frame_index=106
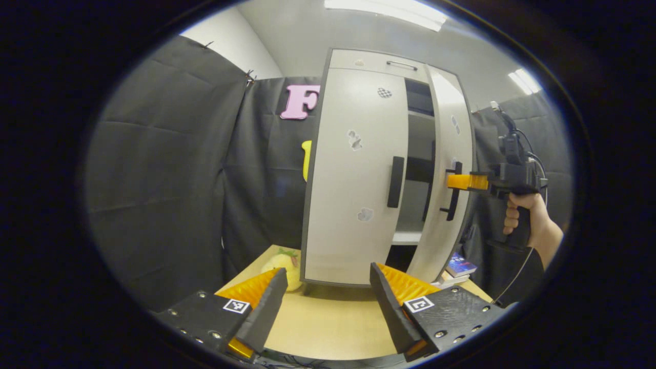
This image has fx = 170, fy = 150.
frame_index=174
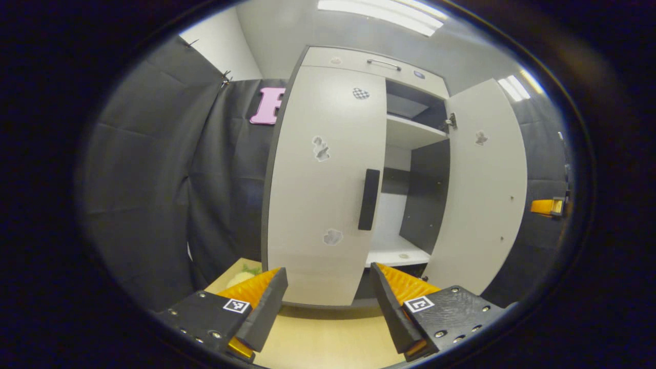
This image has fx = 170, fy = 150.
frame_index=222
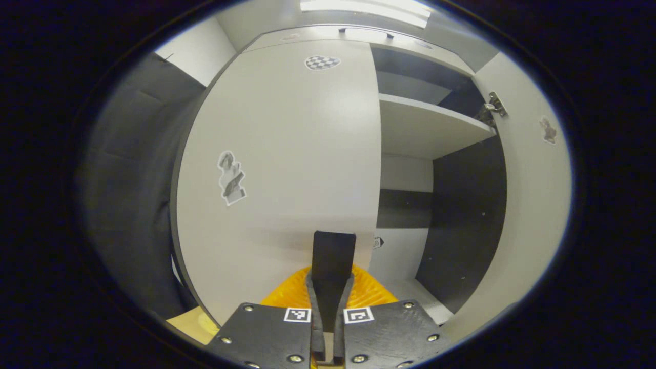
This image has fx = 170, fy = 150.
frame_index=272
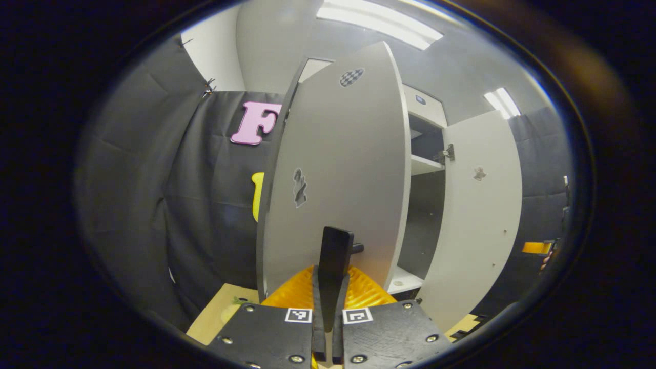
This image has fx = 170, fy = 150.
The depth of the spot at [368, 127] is 10.6 centimeters.
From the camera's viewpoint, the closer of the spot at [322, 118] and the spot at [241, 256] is the spot at [322, 118].
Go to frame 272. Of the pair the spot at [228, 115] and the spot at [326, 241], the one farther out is the spot at [228, 115].
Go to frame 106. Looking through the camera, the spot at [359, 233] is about 47.2 centimeters away.
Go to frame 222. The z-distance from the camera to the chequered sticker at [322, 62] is 17.1 centimeters.
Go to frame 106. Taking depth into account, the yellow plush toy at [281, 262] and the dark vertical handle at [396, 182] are 54.2 centimeters apart.
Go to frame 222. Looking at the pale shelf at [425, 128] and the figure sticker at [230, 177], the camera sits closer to the figure sticker.
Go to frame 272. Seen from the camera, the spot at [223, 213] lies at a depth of 46.6 centimeters.
